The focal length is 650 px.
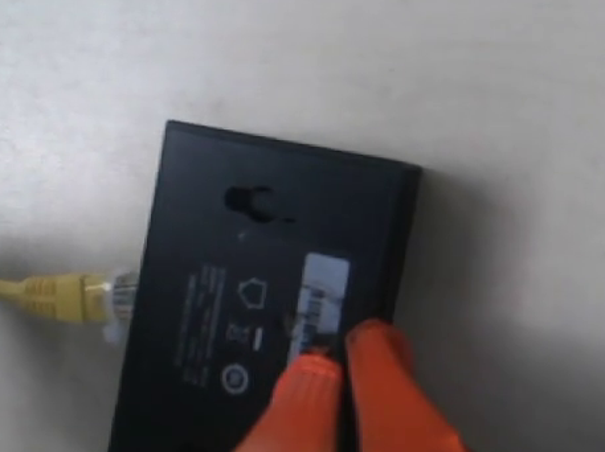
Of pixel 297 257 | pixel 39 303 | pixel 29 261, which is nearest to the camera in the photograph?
pixel 297 257

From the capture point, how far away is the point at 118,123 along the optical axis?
17.0 centimetres

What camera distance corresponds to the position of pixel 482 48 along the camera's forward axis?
0.444ft

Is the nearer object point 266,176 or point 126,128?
point 266,176

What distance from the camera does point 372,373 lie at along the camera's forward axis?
0.326 ft

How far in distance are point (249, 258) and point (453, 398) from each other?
0.054 meters

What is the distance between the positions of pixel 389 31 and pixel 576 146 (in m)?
0.047

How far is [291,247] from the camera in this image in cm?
12.4

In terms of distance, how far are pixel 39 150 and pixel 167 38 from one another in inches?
1.88

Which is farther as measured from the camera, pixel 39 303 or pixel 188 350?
pixel 39 303

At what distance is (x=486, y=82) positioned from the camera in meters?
0.135

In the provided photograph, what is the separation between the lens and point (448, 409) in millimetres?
141

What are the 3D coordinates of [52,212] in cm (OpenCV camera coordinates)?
(-6.6, -0.4, 17.9)

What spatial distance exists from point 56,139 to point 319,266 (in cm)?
9.3

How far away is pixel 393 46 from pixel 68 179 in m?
0.093

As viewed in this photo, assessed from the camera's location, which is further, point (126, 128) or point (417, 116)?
point (126, 128)

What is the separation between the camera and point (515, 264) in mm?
134

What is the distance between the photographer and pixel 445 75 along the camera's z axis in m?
0.138

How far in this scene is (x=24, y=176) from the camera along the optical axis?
0.182 metres

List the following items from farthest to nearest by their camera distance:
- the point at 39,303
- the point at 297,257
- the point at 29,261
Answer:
the point at 29,261
the point at 39,303
the point at 297,257

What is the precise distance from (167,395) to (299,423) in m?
0.057

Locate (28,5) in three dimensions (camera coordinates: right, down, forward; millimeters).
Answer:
(-73, -59, 180)

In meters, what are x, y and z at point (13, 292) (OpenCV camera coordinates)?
(-0.069, 0.016, 0.162)
